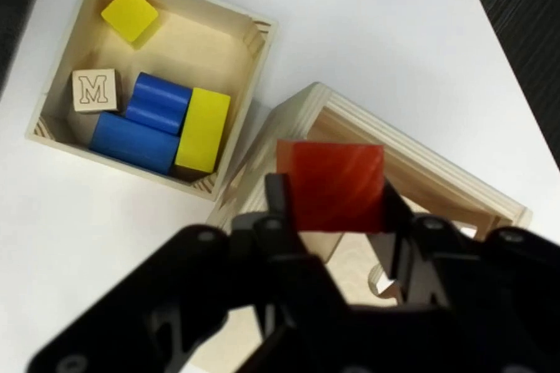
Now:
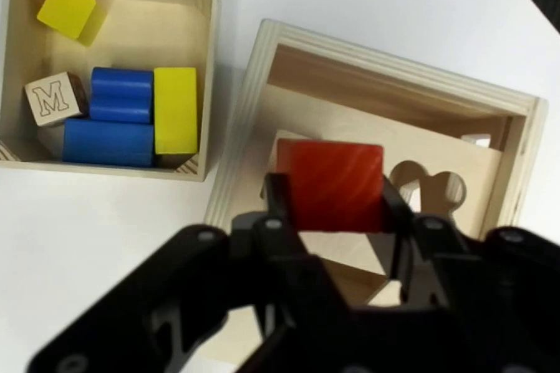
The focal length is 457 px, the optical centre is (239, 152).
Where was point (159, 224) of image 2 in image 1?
[157, 227]
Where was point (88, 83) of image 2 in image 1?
[129, 84]
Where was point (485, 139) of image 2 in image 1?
[471, 229]
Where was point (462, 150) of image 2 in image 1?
hidden
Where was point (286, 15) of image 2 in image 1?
[320, 69]
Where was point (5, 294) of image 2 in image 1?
out of view
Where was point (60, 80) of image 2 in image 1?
[106, 75]
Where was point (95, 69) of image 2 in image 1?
[141, 74]
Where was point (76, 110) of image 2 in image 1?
[113, 106]
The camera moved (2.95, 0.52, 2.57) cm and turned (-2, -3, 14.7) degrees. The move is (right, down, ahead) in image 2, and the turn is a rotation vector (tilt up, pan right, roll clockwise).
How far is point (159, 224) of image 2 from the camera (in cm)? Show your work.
Match in image 1: (157, 227)
Lens distortion: small
With the camera's turn undone = (157, 227) rotated by (2, 3, -14.7) degrees = (201, 225)
Parallax in x = 201 - 159 = 42 px
Pixels from centre = 201 - 239 = -38 px
Depth = (focal length · move right - pixels from centre · move ahead) / parallax = (457 · 2.95 - (-38) · 2.57) / 42 = (1348.15 - (-97.66)) / 42 = 1445.81 / 42 = 34.4 cm
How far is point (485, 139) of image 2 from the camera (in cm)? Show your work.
Match in image 1: (471, 229)
Lens distortion: small
With the camera's turn undone = (471, 229) rotated by (2, 3, -14.7) degrees = (511, 149)
Parallax in x = 511 - 485 = 26 px
Pixels from centre = 511 - 239 = 272 px
Depth = (focal length · move right - pixels from centre · move ahead) / parallax = (457 · 2.95 - 272 · 2.57) / 26 = (1348.15 - 699.04) / 26 = 649.11 / 26 = 25.0 cm
